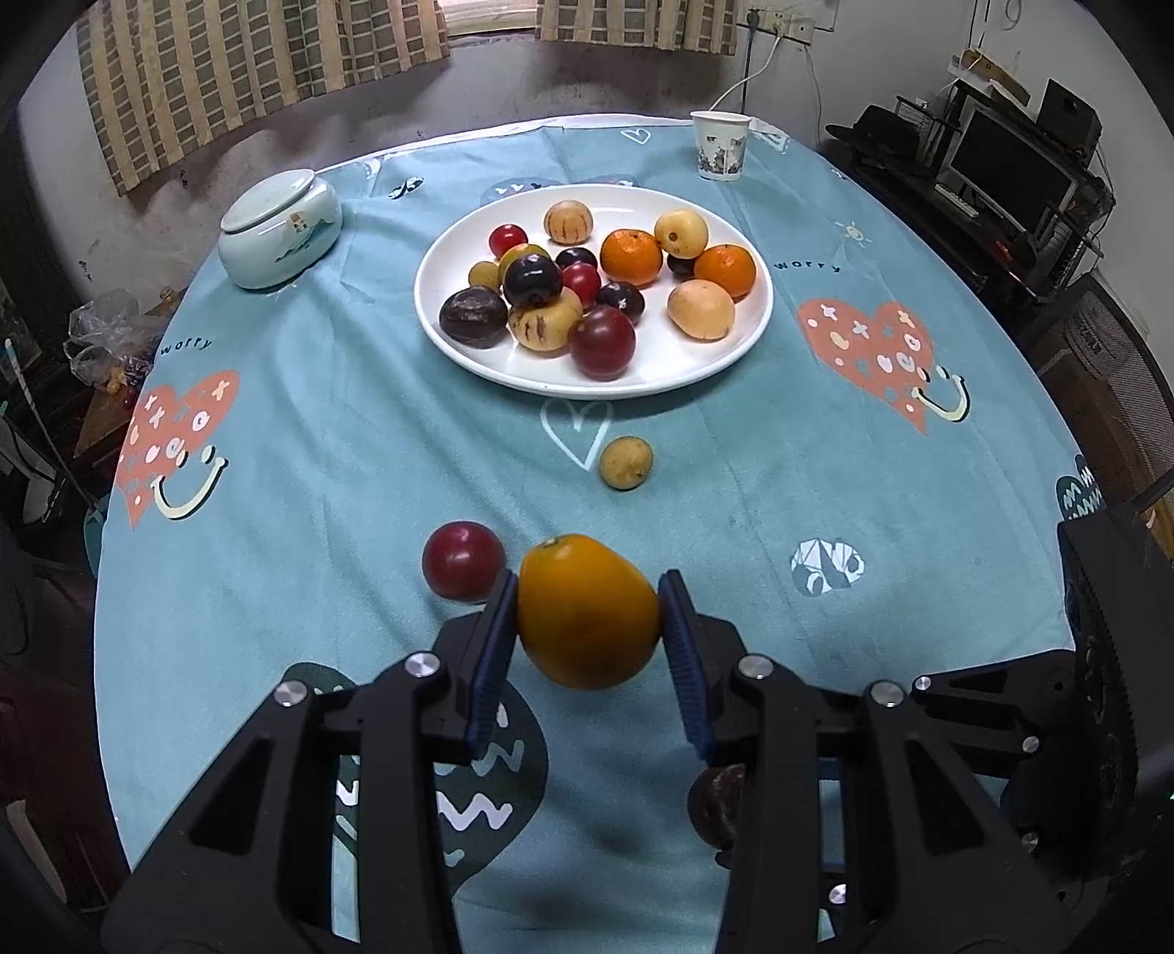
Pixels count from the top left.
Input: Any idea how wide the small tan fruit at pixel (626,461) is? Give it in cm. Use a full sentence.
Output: The true width of the small tan fruit at pixel (626,461) is 2.7 cm.
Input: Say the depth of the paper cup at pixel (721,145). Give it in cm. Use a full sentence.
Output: The paper cup at pixel (721,145) is at a depth of 40.0 cm.
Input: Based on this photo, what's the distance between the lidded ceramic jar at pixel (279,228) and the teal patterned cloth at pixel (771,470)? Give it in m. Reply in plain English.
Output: Straight-line distance, the lidded ceramic jar at pixel (279,228) to the teal patterned cloth at pixel (771,470): 0.438 m.
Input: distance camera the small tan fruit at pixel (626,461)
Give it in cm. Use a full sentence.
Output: Measured from the camera, the small tan fruit at pixel (626,461) is 22.6 cm away.
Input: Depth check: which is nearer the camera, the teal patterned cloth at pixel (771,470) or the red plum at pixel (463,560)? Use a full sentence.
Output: From the camera's viewpoint, the closer of the teal patterned cloth at pixel (771,470) and the red plum at pixel (463,560) is the red plum.
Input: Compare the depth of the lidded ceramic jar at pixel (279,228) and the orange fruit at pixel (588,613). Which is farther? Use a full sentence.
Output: When the lidded ceramic jar at pixel (279,228) and the orange fruit at pixel (588,613) are compared by camera distance, the farther is the lidded ceramic jar.
